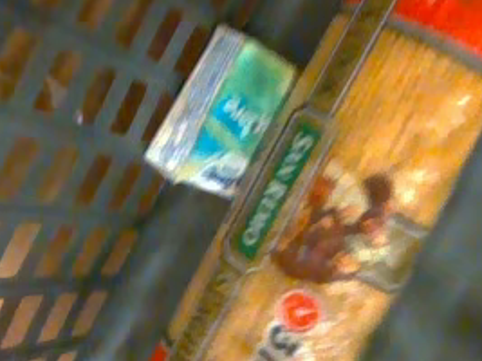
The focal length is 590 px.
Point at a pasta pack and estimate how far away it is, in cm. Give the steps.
Pixel: (304, 271)
Edge pixels: (260, 164), (417, 248)
Apparent size = sqrt((417 - 260)^2 + (248 - 164)^2) = 178 px
Physical size ≈ 8.2 cm
Distance = focal length * physical size / apparent size = 590 * 8.2 / 178 = 27.2 cm
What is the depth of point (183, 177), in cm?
28.3
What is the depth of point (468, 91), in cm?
26.6
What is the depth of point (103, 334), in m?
0.324
